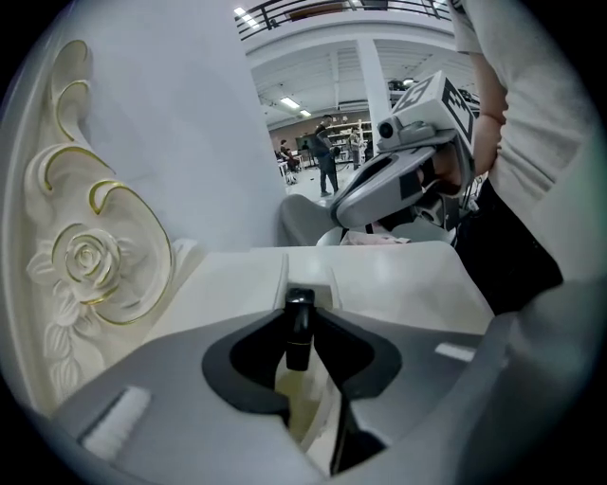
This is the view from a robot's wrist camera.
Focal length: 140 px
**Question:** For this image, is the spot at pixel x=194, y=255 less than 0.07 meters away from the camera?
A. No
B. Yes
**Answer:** A. No

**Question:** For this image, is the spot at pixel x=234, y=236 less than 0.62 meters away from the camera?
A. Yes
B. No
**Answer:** A. Yes

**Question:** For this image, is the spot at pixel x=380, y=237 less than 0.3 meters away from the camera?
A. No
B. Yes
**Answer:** A. No

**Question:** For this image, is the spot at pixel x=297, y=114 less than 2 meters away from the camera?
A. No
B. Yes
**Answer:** A. No

